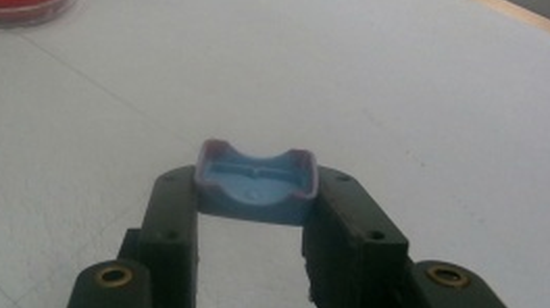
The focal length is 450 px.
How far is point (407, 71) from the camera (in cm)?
26.6
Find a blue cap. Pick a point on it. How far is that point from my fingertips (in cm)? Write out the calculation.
Where the fingertips would meet: at (247, 204), depth: about 11.2 cm
Blue cap: at (257, 182), depth: about 8.5 cm
Forward = object depth - fingertip depth = 8.5 - 11.2 = -2.7 cm
Right of the fingertips: about 0.0 cm
Down from the fingertips: about -0.6 cm
Distance = sqrt(forward^2 + right^2 + down^2) = sqrt((-2.7)^2 + 0.0^2 + (-0.6)^2) = 2.8 cm
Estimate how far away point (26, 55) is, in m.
0.212
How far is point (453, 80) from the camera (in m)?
0.270
